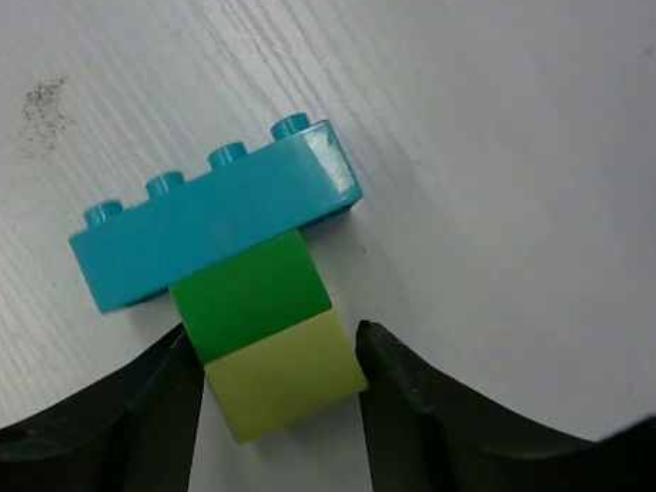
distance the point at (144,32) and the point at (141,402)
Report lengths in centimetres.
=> That's roughly 10.8 centimetres.
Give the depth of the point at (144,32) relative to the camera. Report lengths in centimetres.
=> 15.1 centimetres from the camera.
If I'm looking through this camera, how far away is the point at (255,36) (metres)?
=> Somewhere near 0.153 metres.
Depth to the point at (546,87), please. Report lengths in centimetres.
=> Depth: 15.6 centimetres.
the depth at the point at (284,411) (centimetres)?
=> Estimated at 12.2 centimetres.
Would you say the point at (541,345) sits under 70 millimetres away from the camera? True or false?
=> False.
